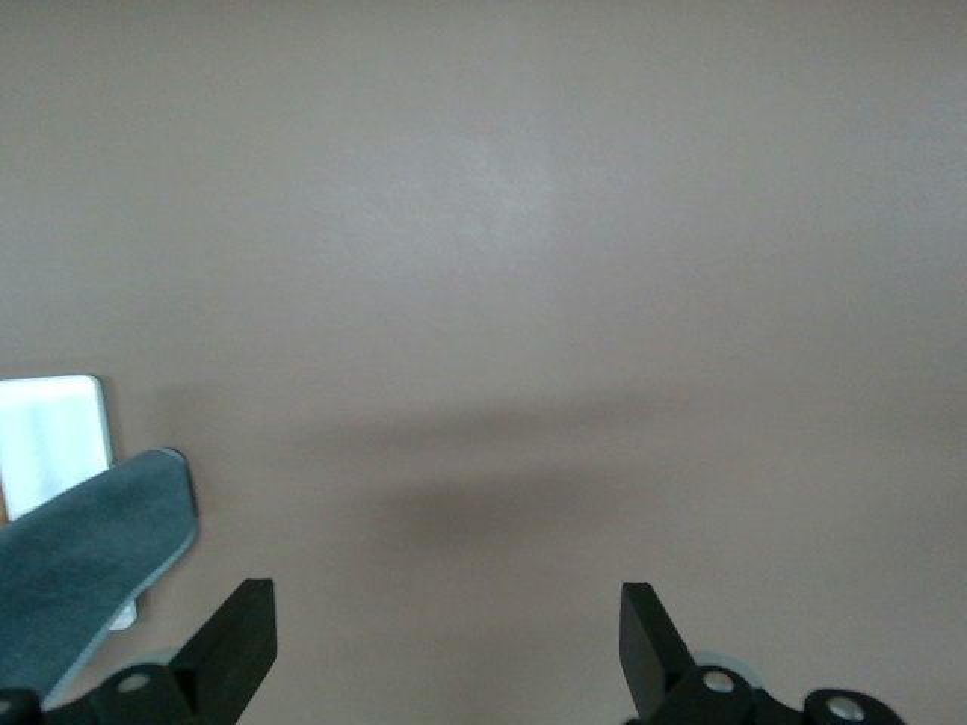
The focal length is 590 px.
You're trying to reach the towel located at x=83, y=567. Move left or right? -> left
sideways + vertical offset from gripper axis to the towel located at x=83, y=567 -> 11.9 in left, 4.5 in down
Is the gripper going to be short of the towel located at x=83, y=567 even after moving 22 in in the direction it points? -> no
